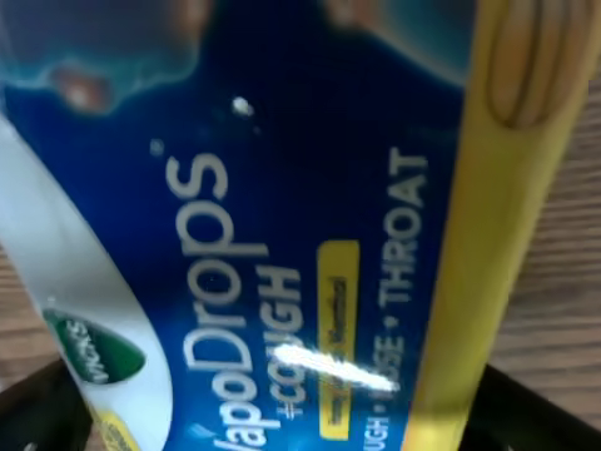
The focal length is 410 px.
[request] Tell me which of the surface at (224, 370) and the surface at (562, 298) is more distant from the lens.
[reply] surface at (562, 298)
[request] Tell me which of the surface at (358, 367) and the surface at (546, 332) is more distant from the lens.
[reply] surface at (546, 332)
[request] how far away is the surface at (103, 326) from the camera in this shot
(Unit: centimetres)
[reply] 6.1
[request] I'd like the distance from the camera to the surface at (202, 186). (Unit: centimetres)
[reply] 5.1
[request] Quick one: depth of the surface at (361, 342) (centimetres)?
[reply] 6.2
